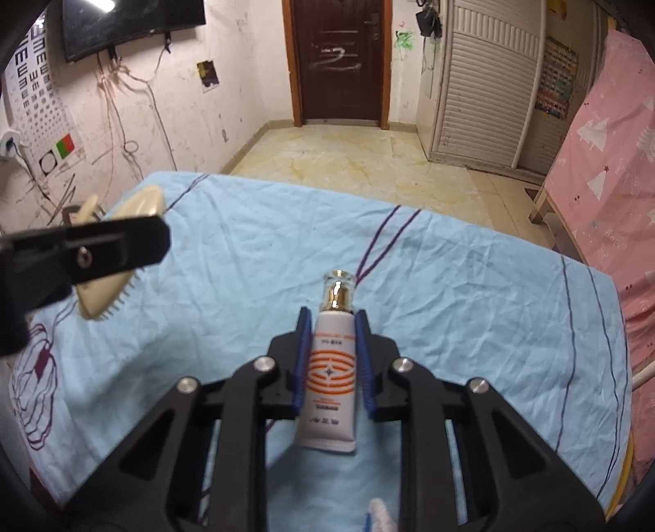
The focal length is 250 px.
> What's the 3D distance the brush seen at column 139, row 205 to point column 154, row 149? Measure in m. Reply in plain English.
The distance of the brush seen at column 139, row 205 from point column 154, row 149 is about 1.267 m.
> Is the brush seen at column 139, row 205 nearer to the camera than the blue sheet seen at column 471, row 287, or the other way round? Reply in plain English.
Comparing the blue sheet seen at column 471, row 287 with the brush seen at column 139, row 205, the nearer to the camera is the brush.
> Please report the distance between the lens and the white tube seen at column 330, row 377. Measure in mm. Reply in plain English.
The range from the camera to the white tube seen at column 330, row 377 is 98 mm.
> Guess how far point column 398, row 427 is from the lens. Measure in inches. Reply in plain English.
The distance from the camera to point column 398, row 427 is 3.8 in.
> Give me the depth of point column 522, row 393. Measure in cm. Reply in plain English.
The estimated depth of point column 522, row 393 from the camera is 9.6 cm.
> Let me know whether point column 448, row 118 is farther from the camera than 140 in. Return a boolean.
false
